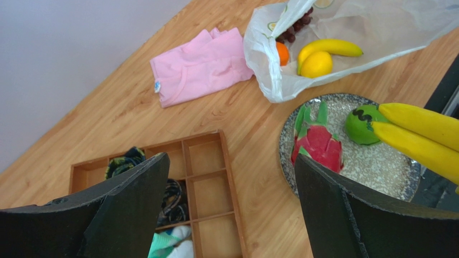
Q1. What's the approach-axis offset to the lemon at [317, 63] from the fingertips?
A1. 36.8 cm.

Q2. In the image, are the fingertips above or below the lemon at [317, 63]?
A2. Below.

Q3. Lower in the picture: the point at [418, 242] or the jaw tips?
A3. The point at [418, 242].

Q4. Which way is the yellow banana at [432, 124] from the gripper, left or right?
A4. Right.

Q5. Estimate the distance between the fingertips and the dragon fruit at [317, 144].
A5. 29.4 cm.

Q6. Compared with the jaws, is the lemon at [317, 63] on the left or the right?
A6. Right.

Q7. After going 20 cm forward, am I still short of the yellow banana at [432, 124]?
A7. No.

